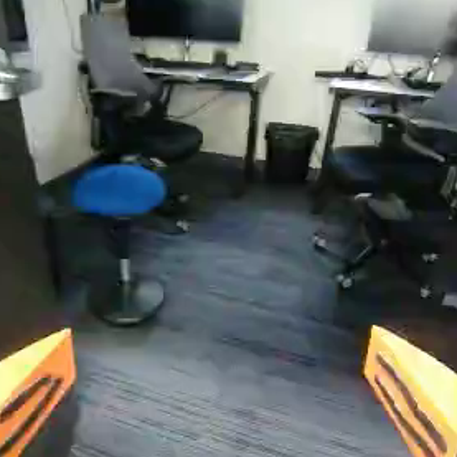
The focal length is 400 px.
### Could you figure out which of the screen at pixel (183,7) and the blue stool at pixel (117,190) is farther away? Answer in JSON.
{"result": "screen"}

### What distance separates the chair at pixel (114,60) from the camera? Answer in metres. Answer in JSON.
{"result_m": 2.02}

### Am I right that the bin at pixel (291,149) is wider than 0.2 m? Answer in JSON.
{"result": true}

